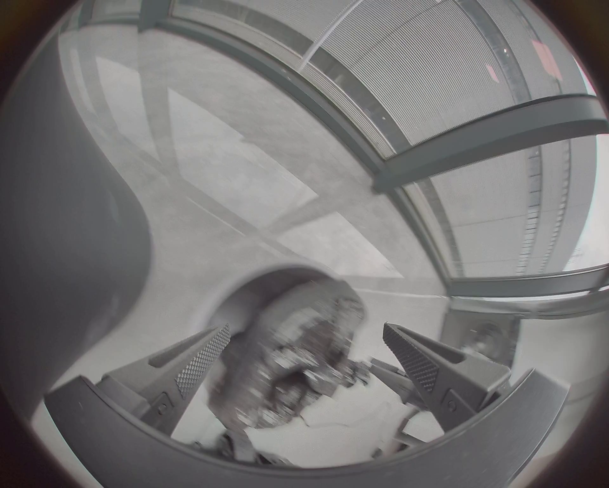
Estimate the distance that separates the spot at x=359, y=239 and the spot at x=414, y=199.
A: 761 millimetres B: 1127 millimetres C: 346 millimetres D: 513 millimetres
=> D: 513 millimetres
If I'm looking through this camera, how far away is the spot at x=420, y=165?
A: 1488 millimetres B: 298 millimetres C: 509 millimetres D: 871 millimetres
=> C: 509 millimetres
In this image, which is closer: the spot at x=431, y=278 or the spot at x=359, y=239?
A: the spot at x=431, y=278 B: the spot at x=359, y=239
=> B: the spot at x=359, y=239
checking depth order, the spot at x=414, y=199 or the spot at x=202, y=183 nearer the camera?
A: the spot at x=414, y=199 B: the spot at x=202, y=183
=> B: the spot at x=202, y=183
What is the direct line distance between the spot at x=420, y=165 and the spot at x=202, y=183?
A: 722 millimetres B: 1562 millimetres
=> A: 722 millimetres
What's the distance from my viewpoint to the spot at x=408, y=131?
A: 242 millimetres B: 51 millimetres C: 528 millimetres D: 111 millimetres
=> C: 528 millimetres
